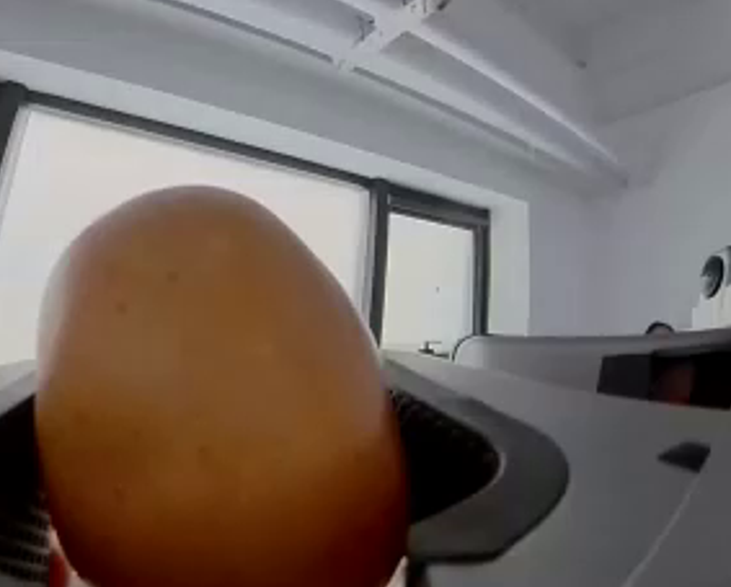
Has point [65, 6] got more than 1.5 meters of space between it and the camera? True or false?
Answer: false
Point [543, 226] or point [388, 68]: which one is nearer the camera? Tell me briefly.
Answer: Point [388, 68] is closer.
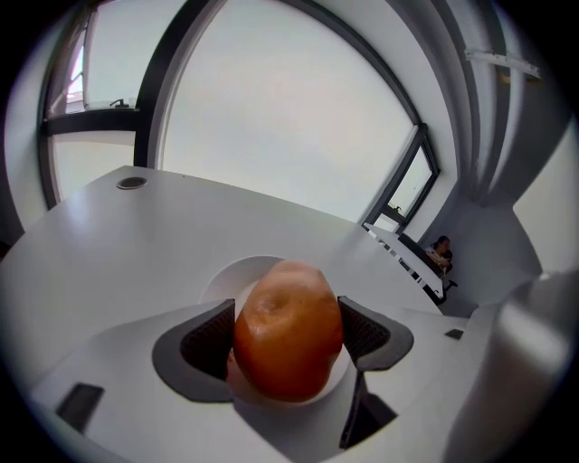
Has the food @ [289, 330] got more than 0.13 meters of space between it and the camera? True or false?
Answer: false
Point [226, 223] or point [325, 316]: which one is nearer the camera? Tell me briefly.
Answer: Point [325, 316] is closer.
